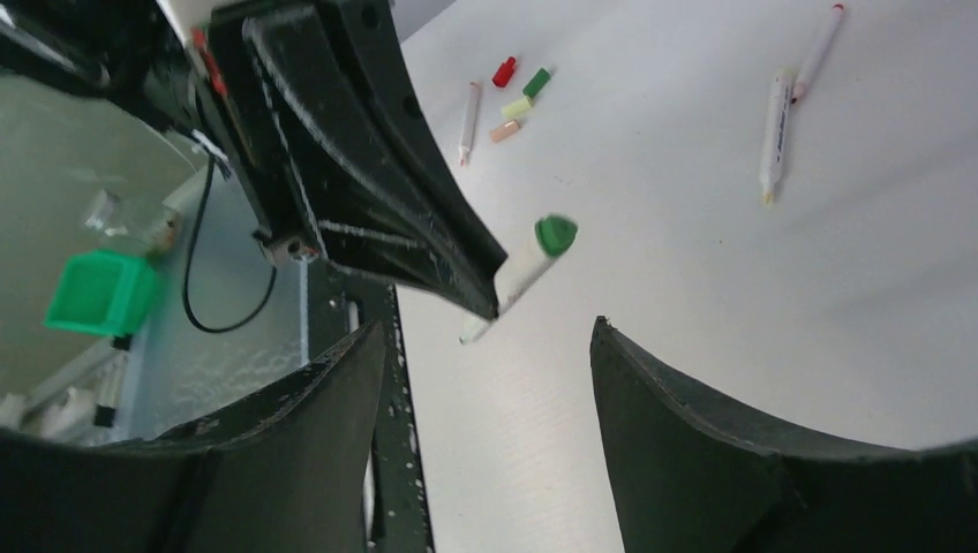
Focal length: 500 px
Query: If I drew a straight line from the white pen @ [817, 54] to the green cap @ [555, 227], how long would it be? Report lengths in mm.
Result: 338
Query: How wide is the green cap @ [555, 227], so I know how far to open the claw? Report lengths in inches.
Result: 0.5
